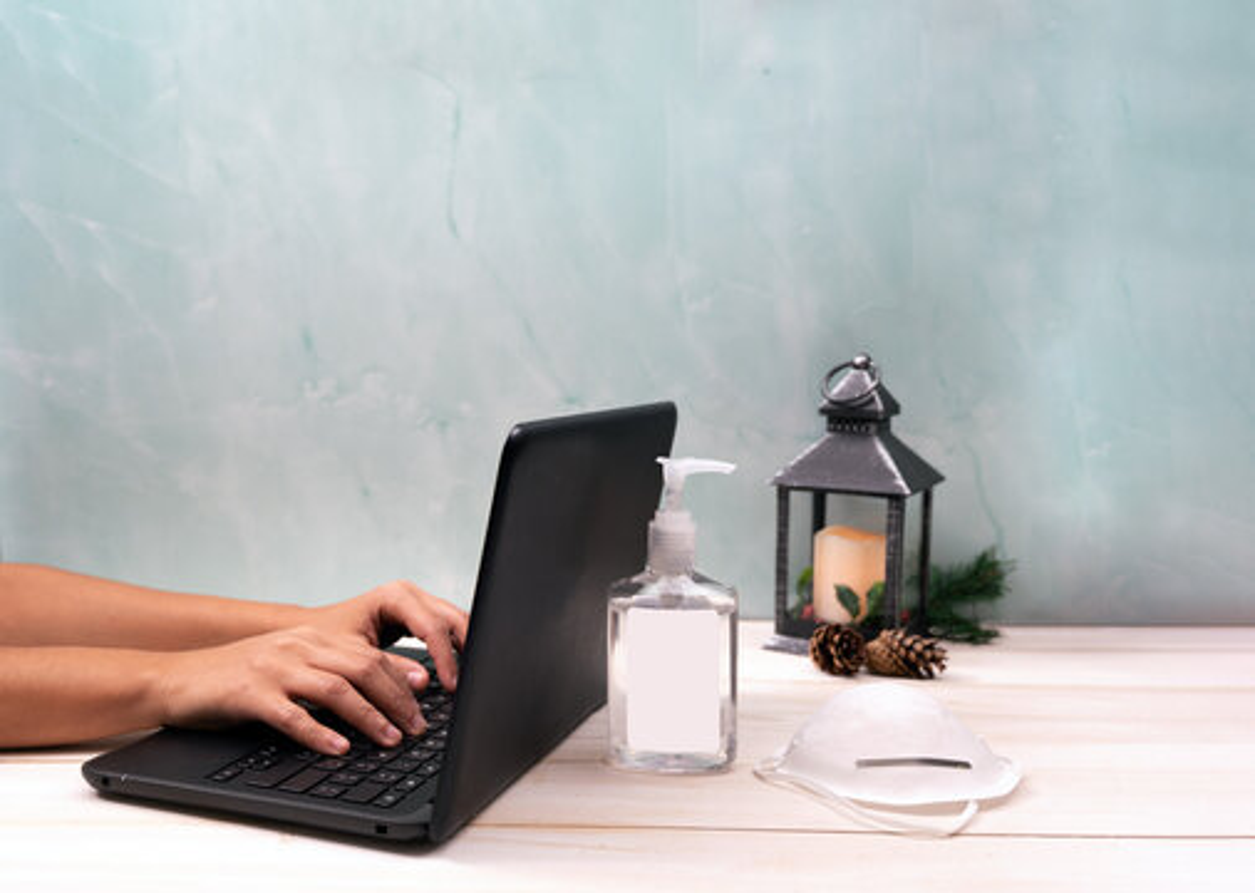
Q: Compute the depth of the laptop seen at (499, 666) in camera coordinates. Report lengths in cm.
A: 96.9
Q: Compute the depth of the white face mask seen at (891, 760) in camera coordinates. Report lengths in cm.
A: 100.8
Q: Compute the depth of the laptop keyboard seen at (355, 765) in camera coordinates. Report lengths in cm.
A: 100.0
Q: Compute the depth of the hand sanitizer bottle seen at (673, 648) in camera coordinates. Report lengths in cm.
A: 103.0
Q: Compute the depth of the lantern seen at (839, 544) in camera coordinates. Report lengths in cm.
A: 137.7
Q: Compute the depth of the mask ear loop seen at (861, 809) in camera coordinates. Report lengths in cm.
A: 98.9
